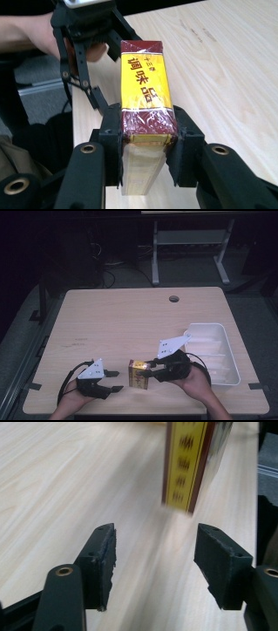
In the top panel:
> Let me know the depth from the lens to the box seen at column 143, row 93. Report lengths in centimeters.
Roughly 8.6 cm.
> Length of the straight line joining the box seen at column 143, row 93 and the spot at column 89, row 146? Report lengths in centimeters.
Roughly 3.4 cm.
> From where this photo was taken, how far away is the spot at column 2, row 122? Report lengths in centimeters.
Roughly 107.2 cm.
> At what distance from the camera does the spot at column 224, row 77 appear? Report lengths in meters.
Roughly 0.325 m.
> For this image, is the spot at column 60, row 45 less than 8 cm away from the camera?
No.
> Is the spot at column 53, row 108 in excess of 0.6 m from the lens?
Yes.
